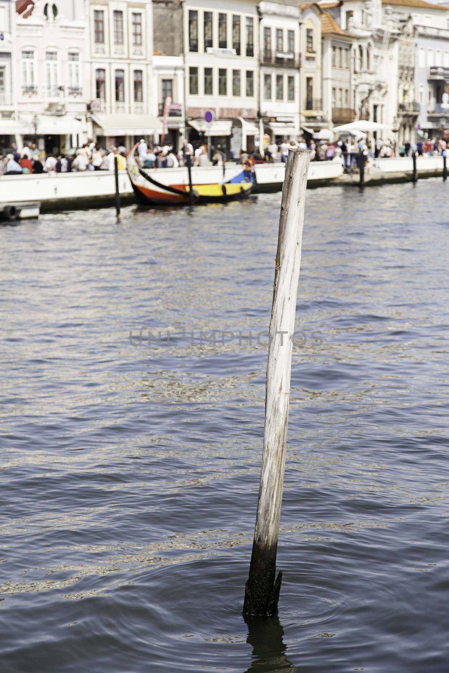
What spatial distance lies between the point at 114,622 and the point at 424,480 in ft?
9.40

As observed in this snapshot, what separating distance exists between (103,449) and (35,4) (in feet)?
146

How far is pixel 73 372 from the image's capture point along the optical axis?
1123 centimetres

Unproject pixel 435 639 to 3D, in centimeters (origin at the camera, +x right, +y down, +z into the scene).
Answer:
(102, 147, 541)

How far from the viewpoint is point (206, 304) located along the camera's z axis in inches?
635

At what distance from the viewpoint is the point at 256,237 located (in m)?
26.7

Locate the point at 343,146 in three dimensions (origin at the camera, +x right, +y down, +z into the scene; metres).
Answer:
(5.16, -8.26, 48.38)

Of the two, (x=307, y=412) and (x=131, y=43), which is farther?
(x=131, y=43)

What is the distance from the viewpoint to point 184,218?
3209 centimetres

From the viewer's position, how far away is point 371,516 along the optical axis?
702 centimetres

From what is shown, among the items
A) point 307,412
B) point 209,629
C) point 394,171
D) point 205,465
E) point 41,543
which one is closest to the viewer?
point 209,629

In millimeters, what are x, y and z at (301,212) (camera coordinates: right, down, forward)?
(362, -583, 5250)

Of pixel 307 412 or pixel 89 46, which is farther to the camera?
pixel 89 46

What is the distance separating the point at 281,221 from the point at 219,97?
2276 inches

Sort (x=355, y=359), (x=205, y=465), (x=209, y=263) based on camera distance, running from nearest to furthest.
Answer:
(x=205, y=465)
(x=355, y=359)
(x=209, y=263)

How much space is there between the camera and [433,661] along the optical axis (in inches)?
205

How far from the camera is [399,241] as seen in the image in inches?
1001

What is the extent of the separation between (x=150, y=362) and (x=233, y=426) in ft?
9.12

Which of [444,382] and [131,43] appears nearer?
[444,382]

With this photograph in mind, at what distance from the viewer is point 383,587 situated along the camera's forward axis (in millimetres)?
5992

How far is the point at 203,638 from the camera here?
5477 millimetres

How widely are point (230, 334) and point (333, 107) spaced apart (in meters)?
62.3

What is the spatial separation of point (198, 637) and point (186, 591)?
50 centimetres
